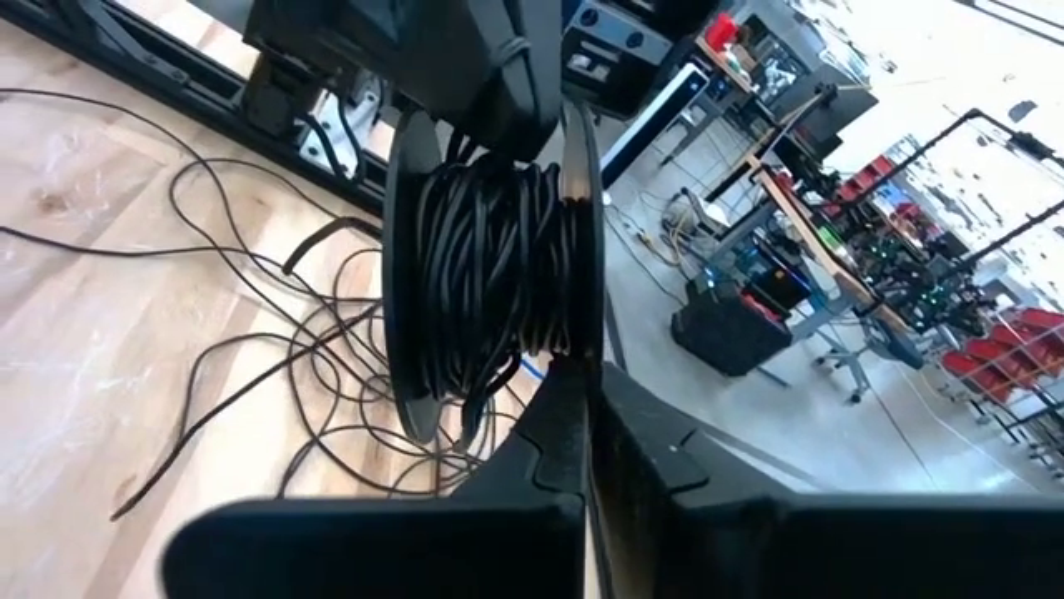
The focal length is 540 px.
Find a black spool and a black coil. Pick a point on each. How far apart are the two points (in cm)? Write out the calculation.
Black spool: at (416, 158), depth: about 11.7 cm
Black coil: at (496, 218), depth: about 10.9 cm
Difference in the image plane: about 2.3 cm
Depth difference = 11.7 - 10.9 = 0.8 cm
Total distance = sqrt(difference in the image plane^2 + depth difference^2) = sqrt(2.3^2 + 0.8^2) = 2.4 cm
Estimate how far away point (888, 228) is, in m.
3.16
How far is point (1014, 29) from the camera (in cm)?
345.8
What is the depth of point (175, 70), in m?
0.45
